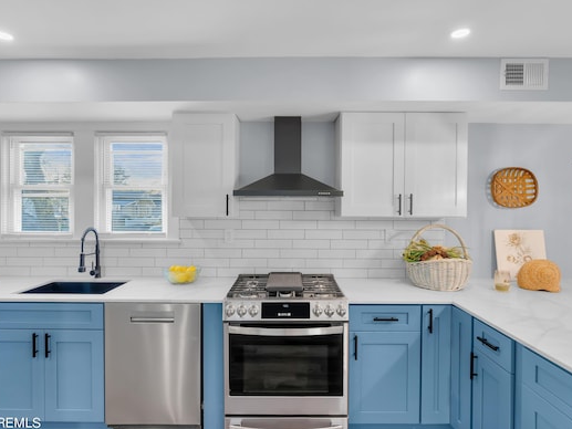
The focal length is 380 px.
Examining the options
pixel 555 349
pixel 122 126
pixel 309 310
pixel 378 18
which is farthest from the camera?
pixel 122 126

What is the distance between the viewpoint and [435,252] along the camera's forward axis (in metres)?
2.77

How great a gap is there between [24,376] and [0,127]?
1.98 m

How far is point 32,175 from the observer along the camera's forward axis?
3.22 metres

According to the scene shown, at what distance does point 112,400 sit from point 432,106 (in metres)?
2.89

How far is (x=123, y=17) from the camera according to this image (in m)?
1.97

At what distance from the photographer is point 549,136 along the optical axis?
313 cm

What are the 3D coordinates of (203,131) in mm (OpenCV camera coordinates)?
(-607, -611, 2777)

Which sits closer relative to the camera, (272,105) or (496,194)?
(272,105)

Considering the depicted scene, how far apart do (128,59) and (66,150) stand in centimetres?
118

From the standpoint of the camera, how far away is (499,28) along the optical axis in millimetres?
2073

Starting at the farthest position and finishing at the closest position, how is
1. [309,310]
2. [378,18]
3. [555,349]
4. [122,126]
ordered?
[122,126] > [309,310] > [378,18] > [555,349]

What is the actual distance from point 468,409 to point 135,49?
297cm

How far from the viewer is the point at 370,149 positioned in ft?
9.11

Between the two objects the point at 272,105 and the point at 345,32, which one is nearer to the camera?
the point at 345,32

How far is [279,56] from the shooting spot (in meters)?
2.47

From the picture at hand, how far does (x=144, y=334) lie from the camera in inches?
97.5

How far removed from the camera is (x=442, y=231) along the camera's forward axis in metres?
3.14

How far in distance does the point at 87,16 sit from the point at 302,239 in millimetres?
2074

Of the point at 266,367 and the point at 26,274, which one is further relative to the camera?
the point at 26,274

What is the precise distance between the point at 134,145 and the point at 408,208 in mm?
2278

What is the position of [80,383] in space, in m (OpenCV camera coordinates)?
(-1.34, 1.10, 2.49)

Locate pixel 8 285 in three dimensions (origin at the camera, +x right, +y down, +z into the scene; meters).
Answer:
(-2.05, 0.53, 2.81)
